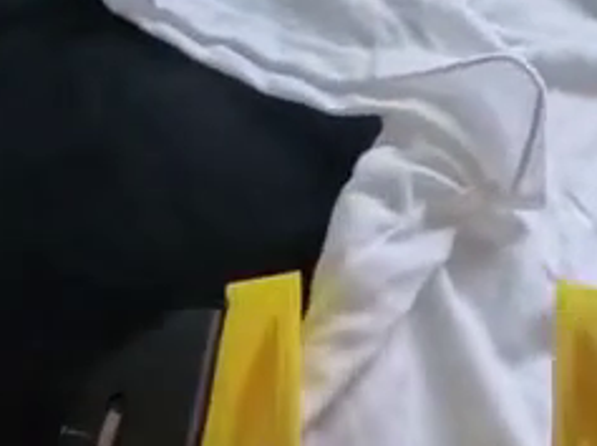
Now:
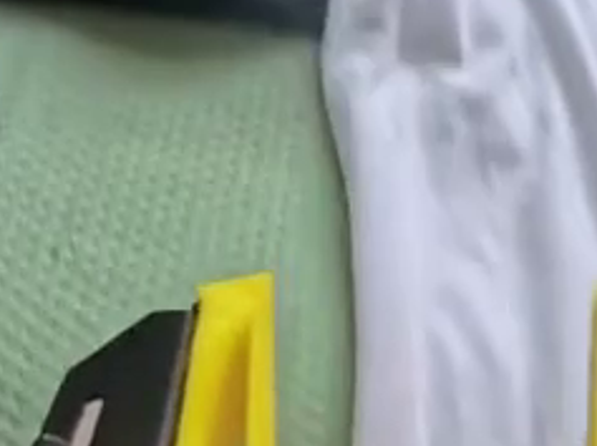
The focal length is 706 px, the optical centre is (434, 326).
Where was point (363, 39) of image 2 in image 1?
out of view
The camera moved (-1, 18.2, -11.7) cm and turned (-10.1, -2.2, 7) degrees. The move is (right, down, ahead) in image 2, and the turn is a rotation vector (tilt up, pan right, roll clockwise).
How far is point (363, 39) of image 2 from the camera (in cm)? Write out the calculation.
Same point in image 1: out of view, so can't triangulate
Depth ≈ 27.2 cm
